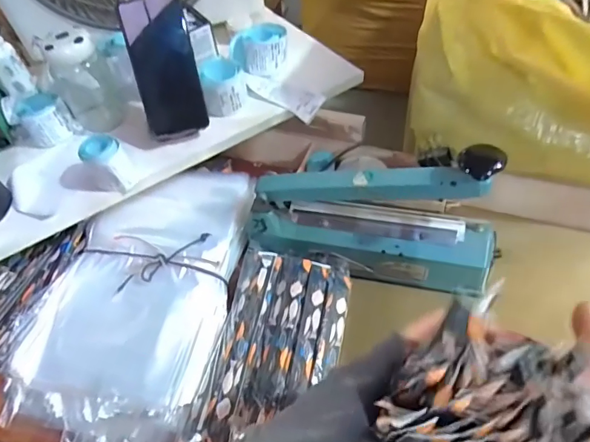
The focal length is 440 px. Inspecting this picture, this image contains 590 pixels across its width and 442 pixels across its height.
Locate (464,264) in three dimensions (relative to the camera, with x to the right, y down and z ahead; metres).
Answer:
(0.199, 0.051, 0.517)

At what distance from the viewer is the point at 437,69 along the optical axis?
1.823 ft

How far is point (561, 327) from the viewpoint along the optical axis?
641 millimetres

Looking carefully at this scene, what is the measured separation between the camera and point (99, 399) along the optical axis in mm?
474

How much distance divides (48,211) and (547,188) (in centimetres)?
64.1

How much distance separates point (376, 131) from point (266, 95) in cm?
101.5

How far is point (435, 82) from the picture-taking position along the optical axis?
56.6cm

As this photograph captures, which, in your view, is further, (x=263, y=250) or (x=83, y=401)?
(x=263, y=250)

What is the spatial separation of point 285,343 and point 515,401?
280 millimetres

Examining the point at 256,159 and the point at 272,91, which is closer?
the point at 272,91

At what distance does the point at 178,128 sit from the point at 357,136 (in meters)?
0.250

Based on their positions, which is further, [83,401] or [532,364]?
[83,401]

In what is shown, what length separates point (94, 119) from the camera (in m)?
0.648

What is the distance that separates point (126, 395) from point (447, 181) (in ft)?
1.334

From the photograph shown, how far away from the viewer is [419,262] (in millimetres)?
536

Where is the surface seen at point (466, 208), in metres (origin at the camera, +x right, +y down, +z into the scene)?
(0.247, -0.018, 0.638)

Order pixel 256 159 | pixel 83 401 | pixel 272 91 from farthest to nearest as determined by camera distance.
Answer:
pixel 256 159, pixel 272 91, pixel 83 401

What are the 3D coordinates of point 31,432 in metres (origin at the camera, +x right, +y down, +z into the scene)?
(-0.293, 0.235, 0.492)

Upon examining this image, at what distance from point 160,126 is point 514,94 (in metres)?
0.437

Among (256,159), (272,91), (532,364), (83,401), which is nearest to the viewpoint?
(532,364)

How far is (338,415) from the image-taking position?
27.3 centimetres

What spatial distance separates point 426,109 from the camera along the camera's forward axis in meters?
0.605

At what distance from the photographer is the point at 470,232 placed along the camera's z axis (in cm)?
51.0
